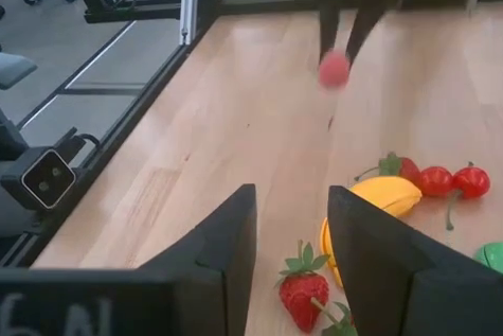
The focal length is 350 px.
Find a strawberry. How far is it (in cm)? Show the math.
Pixel: (304, 286)
Endpoints: (283, 276), (327, 298)
Apparent span = √((327 − 283)² + (298 − 276)²) = 49 px
Real span ≈ 3.1 cm
Depth = focal length × real span ÷ apparent span = 350 × 3.1 ÷ 49 = 22.1 cm
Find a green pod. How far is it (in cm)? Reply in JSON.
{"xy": [501, 255], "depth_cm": 21.3}
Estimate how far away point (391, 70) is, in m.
0.421
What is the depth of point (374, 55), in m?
0.452
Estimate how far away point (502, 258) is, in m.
0.213
